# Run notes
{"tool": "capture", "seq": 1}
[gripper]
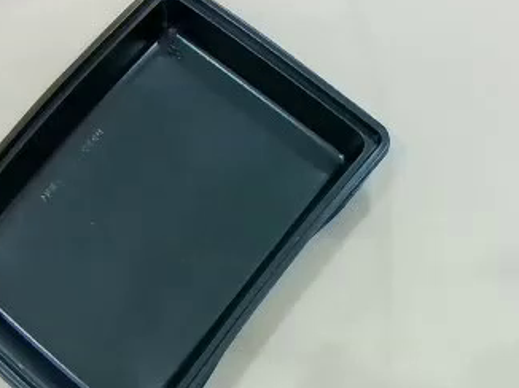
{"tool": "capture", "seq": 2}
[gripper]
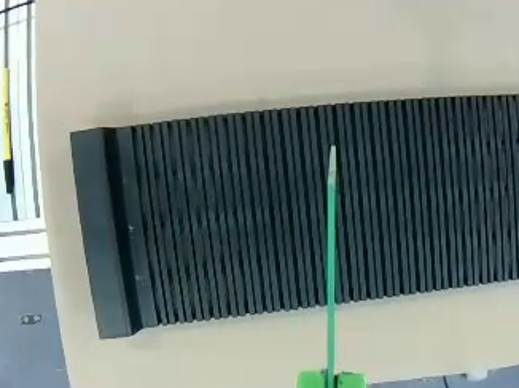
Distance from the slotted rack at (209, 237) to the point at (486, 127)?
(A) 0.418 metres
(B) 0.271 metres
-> (B)
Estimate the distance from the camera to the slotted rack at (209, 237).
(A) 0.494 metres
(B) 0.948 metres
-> (A)
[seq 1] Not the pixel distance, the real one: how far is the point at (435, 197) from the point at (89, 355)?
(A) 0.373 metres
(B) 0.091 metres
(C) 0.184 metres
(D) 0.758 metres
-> (C)
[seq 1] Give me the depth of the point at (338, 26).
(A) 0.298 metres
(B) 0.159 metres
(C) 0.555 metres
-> (A)
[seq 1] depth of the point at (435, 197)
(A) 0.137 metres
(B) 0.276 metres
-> (B)
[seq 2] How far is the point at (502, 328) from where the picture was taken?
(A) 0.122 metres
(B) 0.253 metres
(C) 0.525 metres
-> (C)
